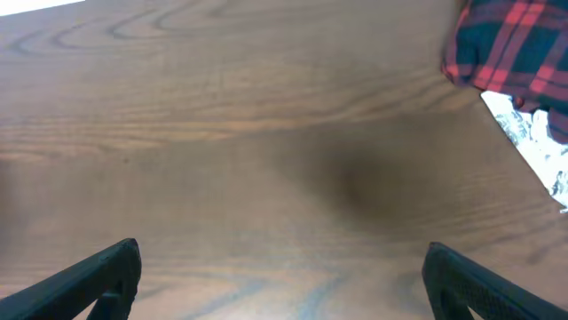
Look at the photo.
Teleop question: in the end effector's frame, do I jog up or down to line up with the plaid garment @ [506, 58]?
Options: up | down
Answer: up
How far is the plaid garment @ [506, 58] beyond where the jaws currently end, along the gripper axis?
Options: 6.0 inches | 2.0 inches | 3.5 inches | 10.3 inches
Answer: 10.3 inches
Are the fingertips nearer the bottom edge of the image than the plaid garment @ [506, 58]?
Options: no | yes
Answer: yes
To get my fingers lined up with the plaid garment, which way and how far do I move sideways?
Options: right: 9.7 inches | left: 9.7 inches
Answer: right: 9.7 inches
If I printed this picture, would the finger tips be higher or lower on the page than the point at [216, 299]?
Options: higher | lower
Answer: higher
